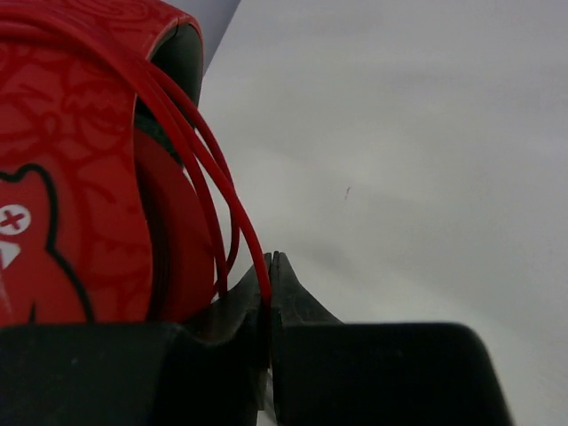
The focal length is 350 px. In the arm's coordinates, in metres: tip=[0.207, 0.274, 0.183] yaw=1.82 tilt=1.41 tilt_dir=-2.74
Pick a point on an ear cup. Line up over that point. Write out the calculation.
Ear cup: pixel (80, 204)
Spot straight below the gripper: (430, 314)
Gap right in the picture ≈ 0.015 m (as if seen from straight overhead; perspective puts the point's pixel left of the landing spot)
Gap up in the picture ≈ -0.010 m (as if seen from straight overhead; perspective puts the point's pixel above the landing spot)
Picture right, in the arm's axes = (cos(yaw), sin(yaw)) = (cos(1.82), sin(1.82)) = (-0.247, 0.969)
Picture up, in the arm's axes = (-sin(yaw), cos(yaw)) = (-0.969, -0.247)
Move = gap right × picture right + gap up × picture up = 0.015 × (-0.247, 0.969) + (-0.010) × (-0.969, -0.247) = (0.006, 0.017) m
Target = tip + move = (0.207, 0.274) + (0.006, 0.017) = (0.213, 0.291) m
Length of the move = √(0.006² + 0.017²) = 0.018 m
Lined up to begin with (within 0.02 m)? 0.018 < 0.02, so yes
